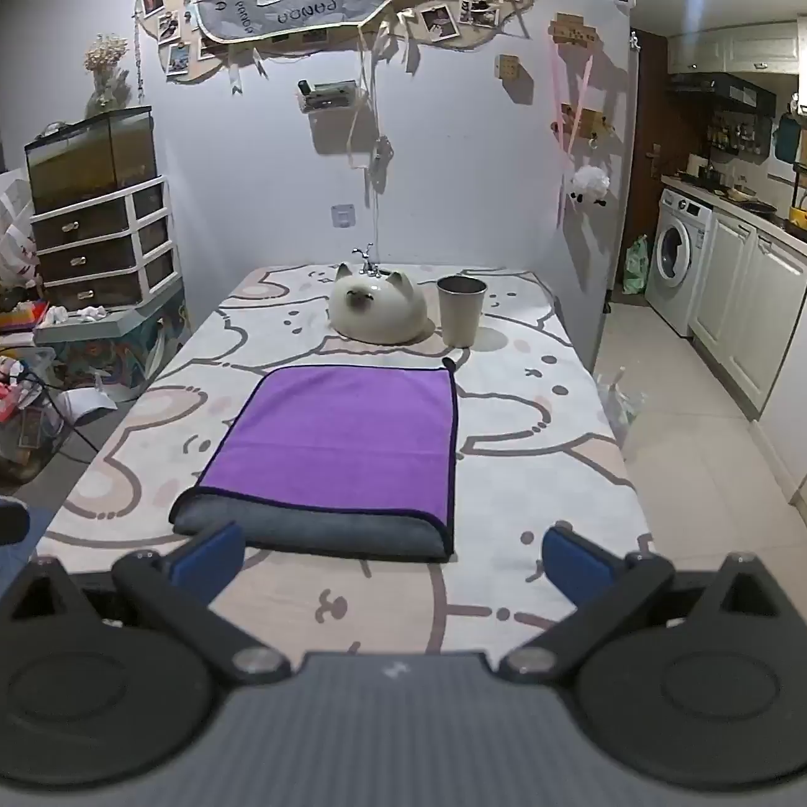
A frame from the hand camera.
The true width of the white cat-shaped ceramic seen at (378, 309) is 11.9 cm.
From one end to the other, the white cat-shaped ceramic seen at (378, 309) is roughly 16.9 cm.
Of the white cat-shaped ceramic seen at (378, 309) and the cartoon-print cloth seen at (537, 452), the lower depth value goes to the cartoon-print cloth.
